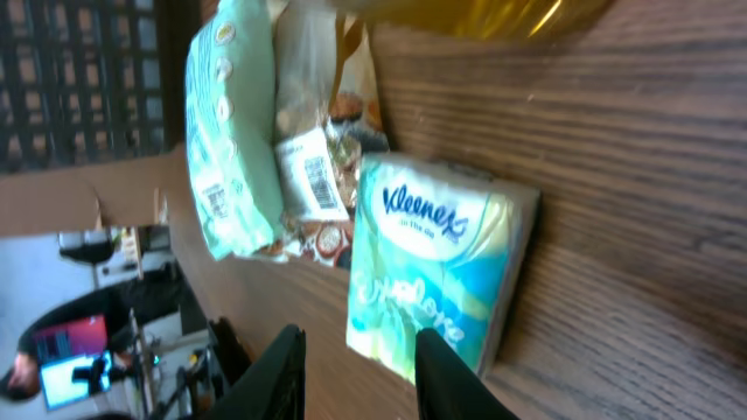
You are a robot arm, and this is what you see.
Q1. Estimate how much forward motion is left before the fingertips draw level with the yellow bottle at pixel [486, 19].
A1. 2.1 in.

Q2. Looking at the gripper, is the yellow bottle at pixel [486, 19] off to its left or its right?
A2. Right.

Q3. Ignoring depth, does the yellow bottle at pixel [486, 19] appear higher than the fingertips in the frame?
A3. Yes.

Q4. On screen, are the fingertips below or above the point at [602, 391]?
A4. Above.

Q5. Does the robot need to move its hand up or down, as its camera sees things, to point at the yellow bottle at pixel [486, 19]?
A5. Up.

